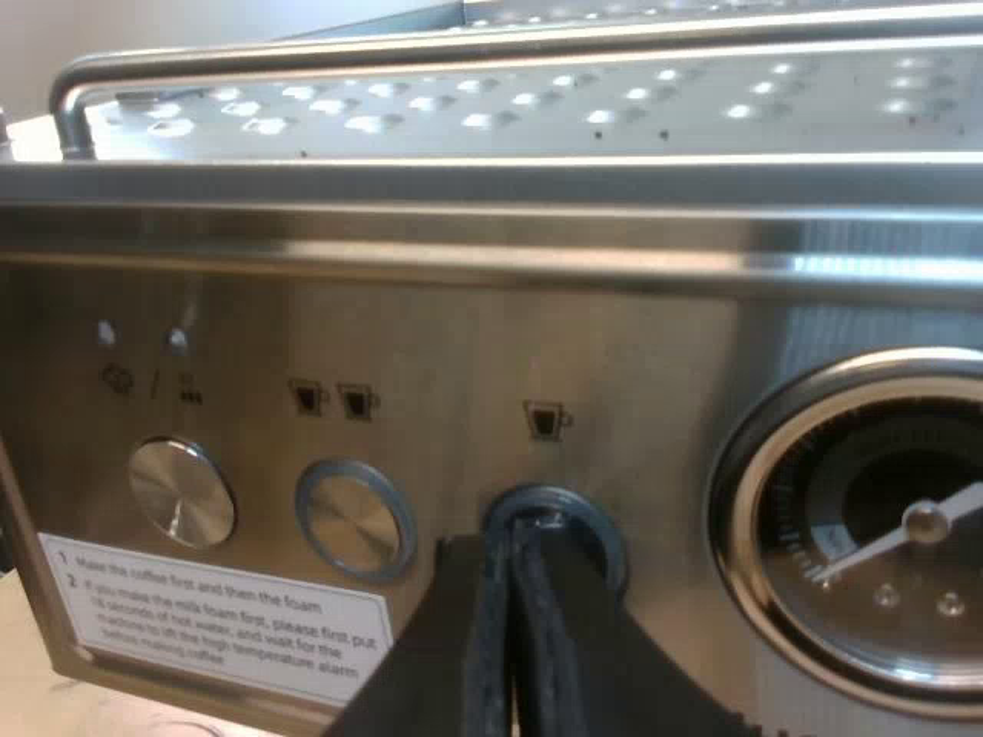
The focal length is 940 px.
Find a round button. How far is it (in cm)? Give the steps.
Position in the image: (178, 487)
Endpoints: (148, 441), (216, 543)
Apparent size = sqrt((216 - 148)**2 + (543 - 441)**2) = 123 px
Physical size ~ 1.9 cm
Depth = focal length * physical size / apparent size = 940 * 1.9 / 123 = 14.5 cm
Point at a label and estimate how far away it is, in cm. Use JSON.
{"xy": [304, 641], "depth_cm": 14.9}
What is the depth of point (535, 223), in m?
0.11
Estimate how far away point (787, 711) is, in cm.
12.1
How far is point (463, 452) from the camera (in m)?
0.12
